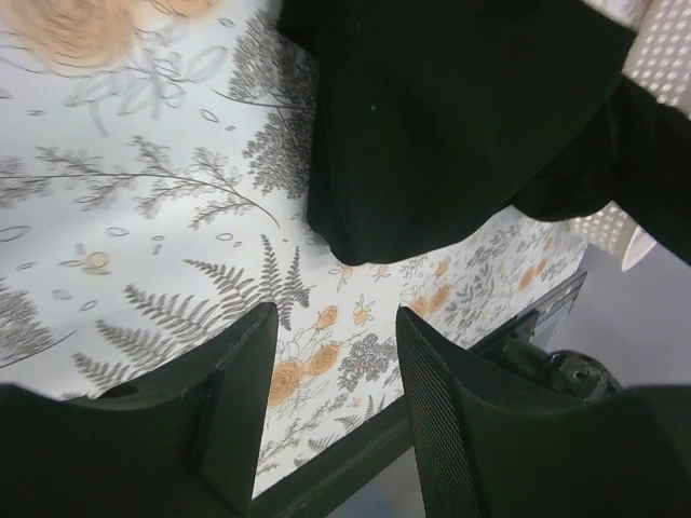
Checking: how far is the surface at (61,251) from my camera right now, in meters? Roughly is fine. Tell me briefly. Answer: Approximately 0.16 m.
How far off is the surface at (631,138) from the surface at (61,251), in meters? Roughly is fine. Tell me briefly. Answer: Somewhere around 0.34 m.
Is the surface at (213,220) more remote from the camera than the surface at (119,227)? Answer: yes
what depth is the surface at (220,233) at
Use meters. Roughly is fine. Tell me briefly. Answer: About 0.21 m from the camera.
